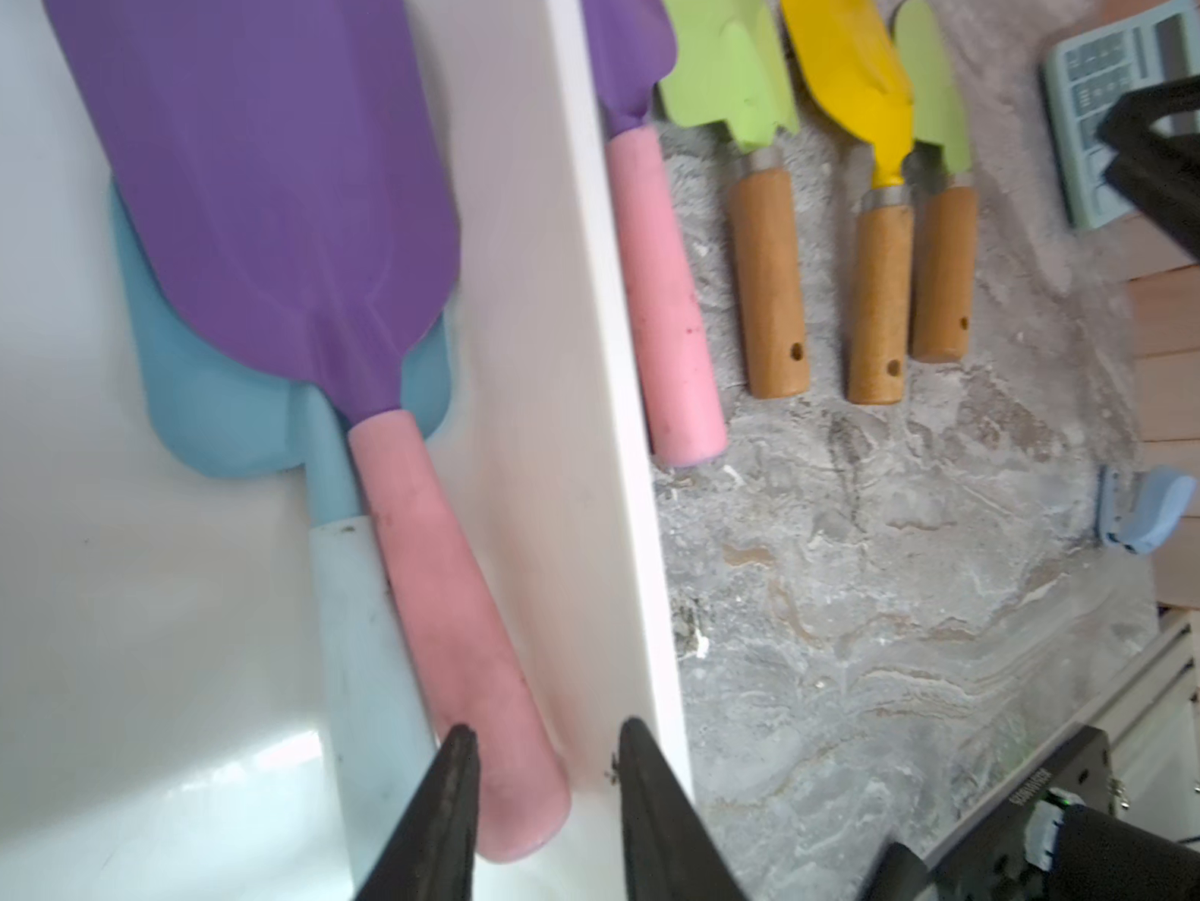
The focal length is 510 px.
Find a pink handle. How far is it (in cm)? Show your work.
Location: (473, 655)
Edge pixels: (410, 650), (500, 618)
Span in pixels = √((500 - 410)² + (650 - 618)²) = 96 px
Physical span ≈ 1.9 cm
Depth = focal length · physical span / span in pixels = 510 · 1.9 / 96 = 10.1 cm
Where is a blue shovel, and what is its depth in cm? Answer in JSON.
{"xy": [240, 421], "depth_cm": 10.7}
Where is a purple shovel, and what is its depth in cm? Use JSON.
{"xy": [255, 101], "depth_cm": 10.7}
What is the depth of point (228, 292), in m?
0.103
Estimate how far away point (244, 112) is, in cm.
10.6
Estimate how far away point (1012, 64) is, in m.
0.323
